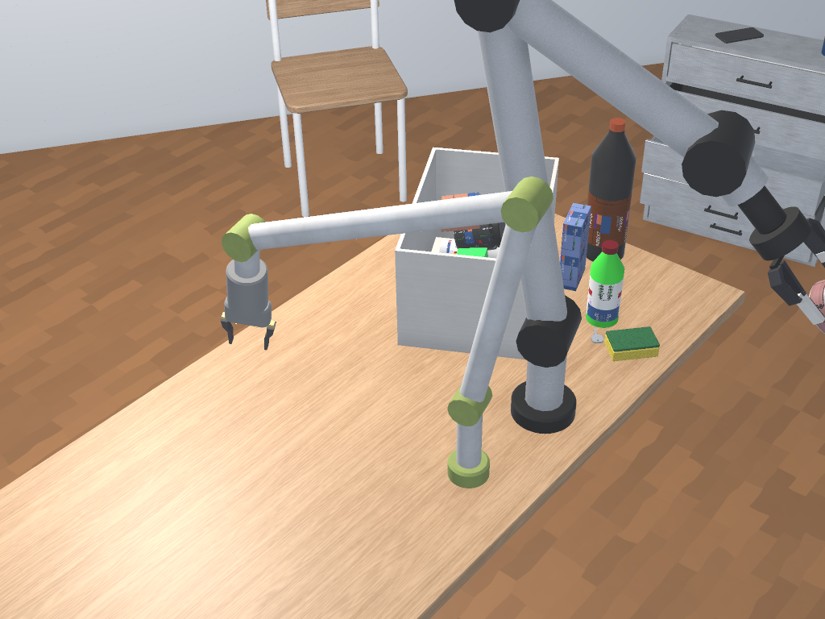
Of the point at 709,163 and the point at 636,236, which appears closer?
the point at 709,163

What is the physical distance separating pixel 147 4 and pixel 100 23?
20.2 cm

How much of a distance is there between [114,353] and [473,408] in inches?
82.04

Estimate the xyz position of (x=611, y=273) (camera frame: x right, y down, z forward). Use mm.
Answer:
(375, -67, 2055)

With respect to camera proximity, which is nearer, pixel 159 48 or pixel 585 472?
pixel 585 472

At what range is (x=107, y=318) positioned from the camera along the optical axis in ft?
11.924

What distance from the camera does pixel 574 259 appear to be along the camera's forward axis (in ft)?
7.155

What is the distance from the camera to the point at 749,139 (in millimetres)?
1526

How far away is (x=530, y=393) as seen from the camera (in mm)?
1889

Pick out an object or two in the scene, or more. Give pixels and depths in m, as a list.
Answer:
- sponge (632, 343): 2.044 m

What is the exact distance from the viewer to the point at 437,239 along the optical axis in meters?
2.375

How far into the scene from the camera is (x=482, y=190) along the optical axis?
2289mm

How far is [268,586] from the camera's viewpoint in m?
1.652

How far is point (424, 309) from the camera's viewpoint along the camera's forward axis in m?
2.033

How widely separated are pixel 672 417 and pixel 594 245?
110.9 cm

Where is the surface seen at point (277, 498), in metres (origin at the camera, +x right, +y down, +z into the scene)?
(-0.221, 0.309, 1.792)

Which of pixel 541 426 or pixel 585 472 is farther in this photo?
pixel 585 472

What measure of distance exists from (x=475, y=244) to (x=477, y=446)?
1.818 feet
